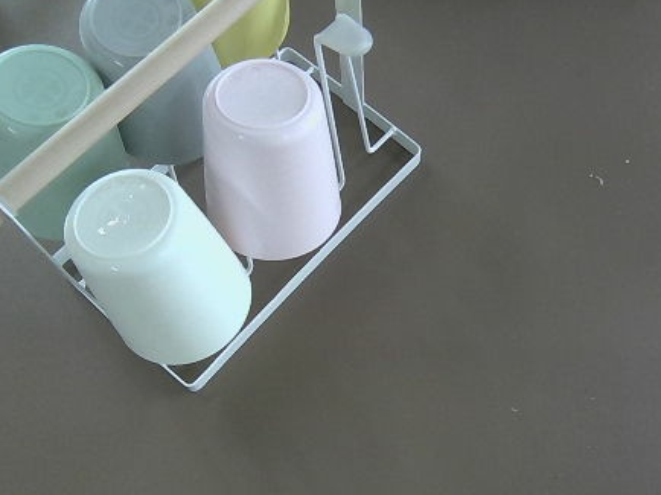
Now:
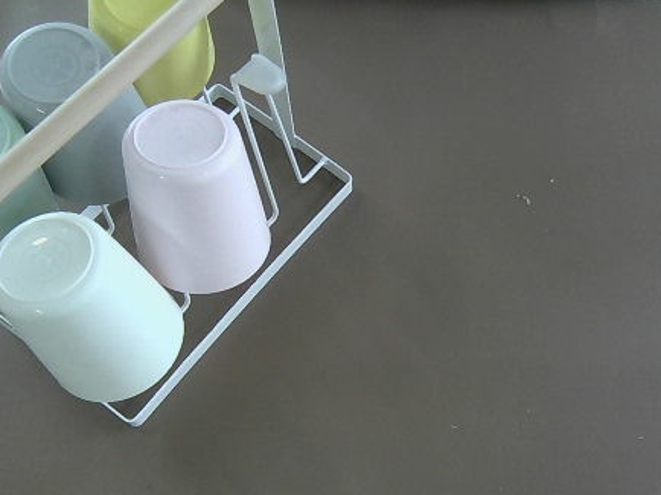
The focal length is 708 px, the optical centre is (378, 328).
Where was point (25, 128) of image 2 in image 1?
[104, 82]
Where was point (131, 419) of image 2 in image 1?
[190, 384]
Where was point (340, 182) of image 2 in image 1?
[408, 153]
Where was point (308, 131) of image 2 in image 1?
[379, 100]
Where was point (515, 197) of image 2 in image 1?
[588, 176]
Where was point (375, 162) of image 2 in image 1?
[444, 134]
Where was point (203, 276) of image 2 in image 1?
[273, 241]
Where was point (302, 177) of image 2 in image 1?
[370, 146]
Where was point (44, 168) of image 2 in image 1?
[121, 123]
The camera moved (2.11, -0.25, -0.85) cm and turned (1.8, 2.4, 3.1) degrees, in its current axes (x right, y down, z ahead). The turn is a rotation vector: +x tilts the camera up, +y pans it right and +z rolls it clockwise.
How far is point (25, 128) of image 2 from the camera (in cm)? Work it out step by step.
In image 1: (104, 82)
Lens distortion: small
Without the rotation = (104, 82) rotated by (-1.8, -2.4, -3.1) degrees = (60, 119)
Shift in x = 60 - 25 = 35 px
Pixels from centre = 60 - 378 = -318 px
Depth = (focal length * move right - pixels from centre * move ahead) / shift = (708 * 2.11 - (-318) * (-0.85)) / 35 = (1493.88 - 270.3) / 35 = 1223.58 / 35 = 35.0 cm
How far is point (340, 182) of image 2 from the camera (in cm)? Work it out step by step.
In image 1: (408, 153)
Lens distortion: small
Without the rotation = (408, 153) rotated by (-1.8, -2.4, -3.1) degrees = (369, 176)
Shift in x = 369 - 340 = 29 px
Pixels from centre = 369 - 378 = -9 px
Depth = (focal length * move right - pixels from centre * move ahead) / shift = (708 * 2.11 - (-9) * (-0.85)) / 29 = (1493.88 - 7.65) / 29 = 1486.23 / 29 = 51.2 cm
